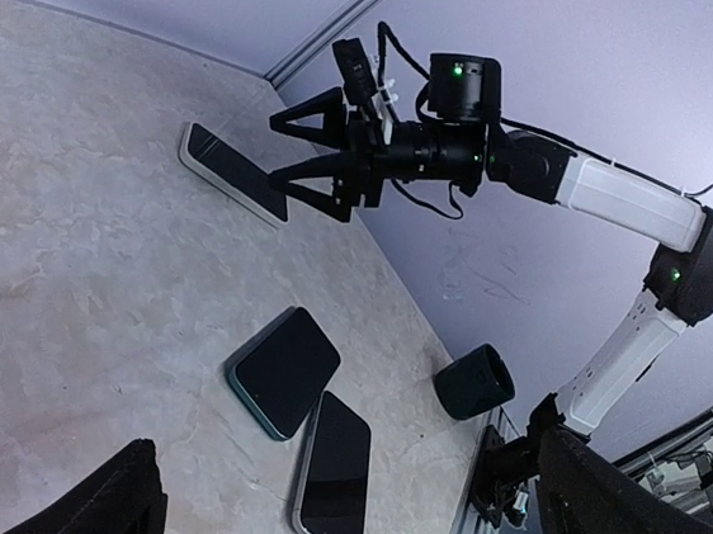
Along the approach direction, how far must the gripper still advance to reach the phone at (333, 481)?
0.145 metres
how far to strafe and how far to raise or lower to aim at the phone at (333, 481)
left by 0.009 metres; down by 0.225 metres
